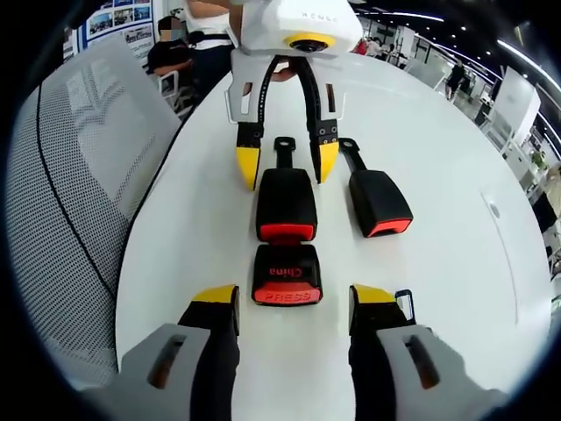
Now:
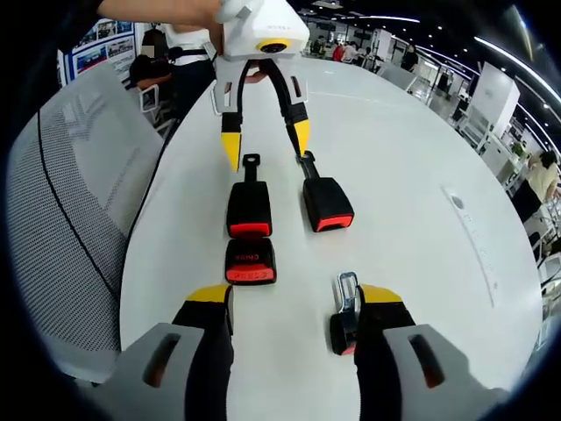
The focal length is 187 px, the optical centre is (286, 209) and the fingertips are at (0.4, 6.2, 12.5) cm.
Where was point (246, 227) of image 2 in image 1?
[283, 229]
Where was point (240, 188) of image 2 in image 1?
[273, 176]
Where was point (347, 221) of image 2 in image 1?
[403, 226]
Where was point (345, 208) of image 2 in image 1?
[403, 210]
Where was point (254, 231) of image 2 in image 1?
[293, 235]
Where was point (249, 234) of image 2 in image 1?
[286, 238]
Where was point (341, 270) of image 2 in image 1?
[396, 287]
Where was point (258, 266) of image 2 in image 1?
[299, 285]
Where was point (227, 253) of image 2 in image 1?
[256, 263]
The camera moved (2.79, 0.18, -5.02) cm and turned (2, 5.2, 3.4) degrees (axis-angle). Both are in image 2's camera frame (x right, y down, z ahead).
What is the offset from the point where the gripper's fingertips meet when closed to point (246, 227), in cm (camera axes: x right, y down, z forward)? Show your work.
Match in image 1: (283, 229)
Lens distortion: small
Corrected for the turn = (283, 229) rotated by (-2, -5.2, -3.4) degrees = (267, 236)
Shift in x = 267 - 246 = 21 px
Pixels from centre = 267 - 286 = -19 px
Depth = (focal length * move right - pixels from centre * move ahead) / shift = (187 * 2.79 - (-19) * (-5.02)) / 21 = (521.73 - 95.38) / 21 = 426.35 / 21 = 20.3 cm
Right of the camera = (x - centre x) * depth / focal length = (246 - 286) * 20.3 / 187 = -4.3 cm
Down from the camera = (y - centre y) * depth / focal length = (227 - 209) * 20.3 / 187 = 2.0 cm
From the fingertips = (right, down, depth) - fingertips = (-4.3, 2.0, 20.3) - (0.4, 6.2, 12.5) = (-4.7, -4.2, 7.8) cm
Would closing now pinch that exact spot? no
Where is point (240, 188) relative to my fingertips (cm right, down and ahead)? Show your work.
Match in image 1: (273, 176)
Lens distortion: too large to triangulate
Depth by eye: about 22.5 cm
Right of the camera: about -5.7 cm
Down from the camera: about -2.6 cm
From the fingertips = (right, down, depth) - fingertips = (-5.7, -2.6, 22.5) - (0.4, 6.2, 12.5) = (-6.1, -8.8, 10.0) cm
Would closing now pinch that exact spot? no
